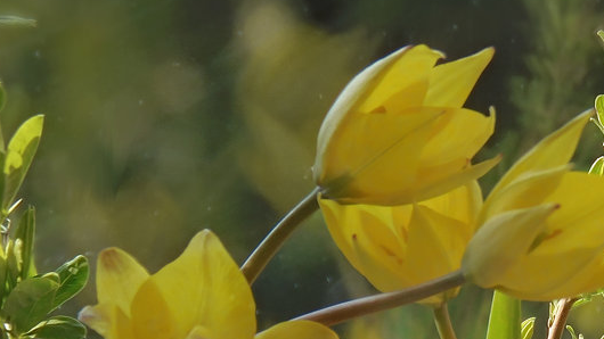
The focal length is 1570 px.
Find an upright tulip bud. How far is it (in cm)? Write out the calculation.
Location: (403, 131)
Edge pixels: (318, 187), (489, 60)
Span in the image = sqrt((489 - 318)^2 + (187 - 60)^2) = 213 px
Real span ≈ 4.5 cm
Depth = focal length * real span / span in the image = 1570 * 4.5 / 213 = 33.2 cm
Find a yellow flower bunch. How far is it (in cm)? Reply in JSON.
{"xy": [189, 338], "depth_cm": 30.2}
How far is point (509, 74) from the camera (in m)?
0.522
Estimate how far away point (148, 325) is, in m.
0.319
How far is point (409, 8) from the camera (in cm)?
50.9
